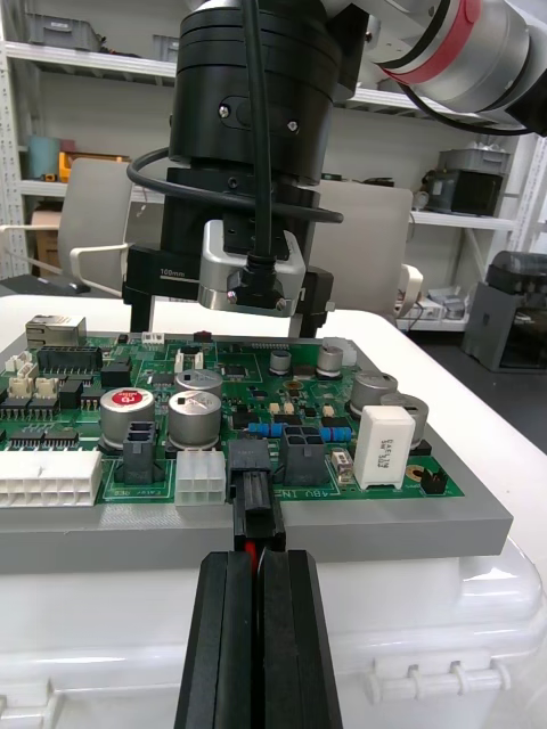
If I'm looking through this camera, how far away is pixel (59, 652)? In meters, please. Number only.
0.131
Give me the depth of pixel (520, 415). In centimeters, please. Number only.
216.6
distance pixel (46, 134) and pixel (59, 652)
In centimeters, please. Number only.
306.4
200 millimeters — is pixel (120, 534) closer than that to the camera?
yes
